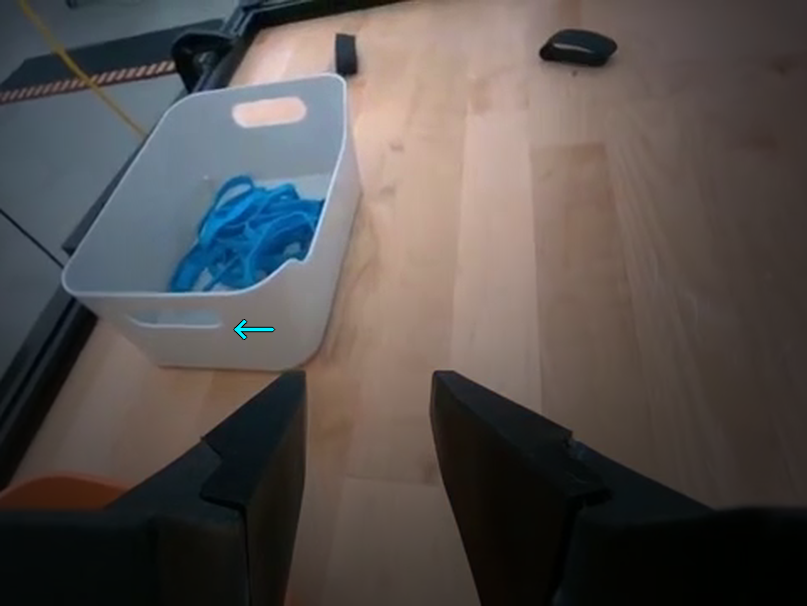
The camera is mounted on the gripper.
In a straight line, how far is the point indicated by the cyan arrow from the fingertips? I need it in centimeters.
18.6 cm from the fingertips.
